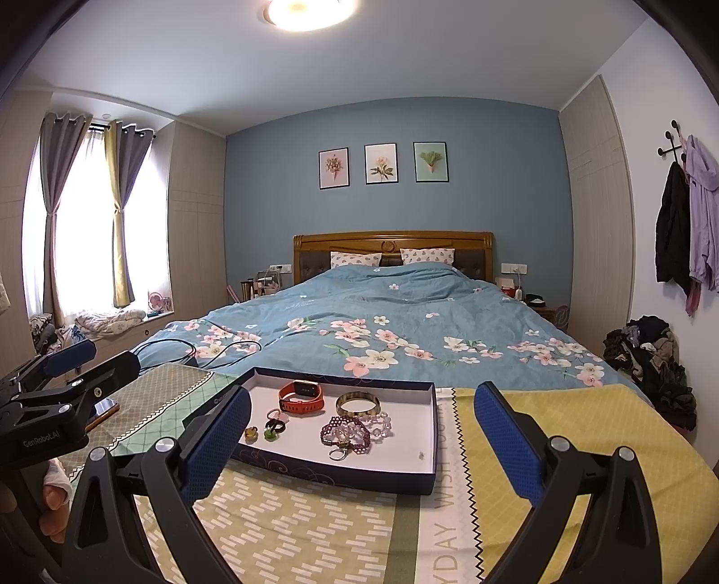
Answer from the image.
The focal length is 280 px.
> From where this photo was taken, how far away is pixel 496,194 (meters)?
2.09 meters
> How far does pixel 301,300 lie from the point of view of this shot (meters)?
1.43 meters
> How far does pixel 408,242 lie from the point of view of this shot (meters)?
2.29 meters
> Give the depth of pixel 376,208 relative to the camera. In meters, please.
2.37 meters
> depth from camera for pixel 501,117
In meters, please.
1.88 meters
